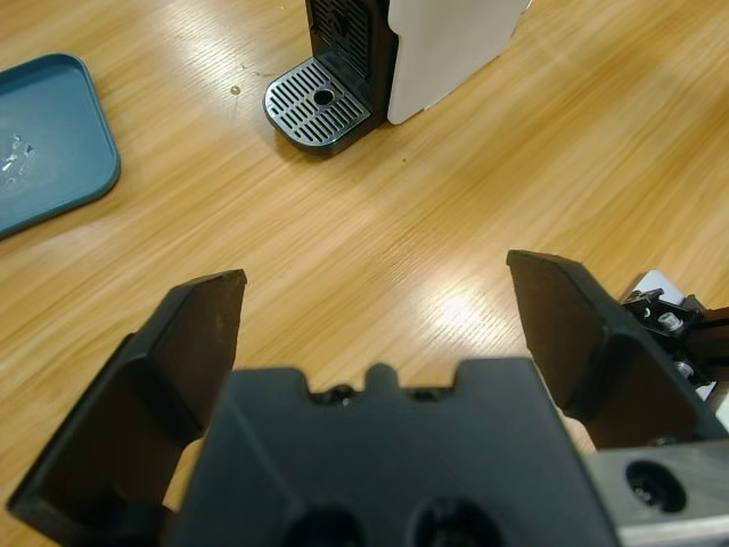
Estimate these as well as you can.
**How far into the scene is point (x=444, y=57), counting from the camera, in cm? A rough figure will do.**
30 cm, roughly.

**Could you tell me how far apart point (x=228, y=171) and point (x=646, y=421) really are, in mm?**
Best guess: 340 mm.

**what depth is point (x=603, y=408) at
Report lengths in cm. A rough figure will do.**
The depth is 8 cm.

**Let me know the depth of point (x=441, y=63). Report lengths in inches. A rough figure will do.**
Somewhere near 12 in.

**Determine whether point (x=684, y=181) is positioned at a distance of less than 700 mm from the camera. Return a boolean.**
True

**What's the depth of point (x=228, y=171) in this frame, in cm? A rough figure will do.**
The depth is 31 cm.

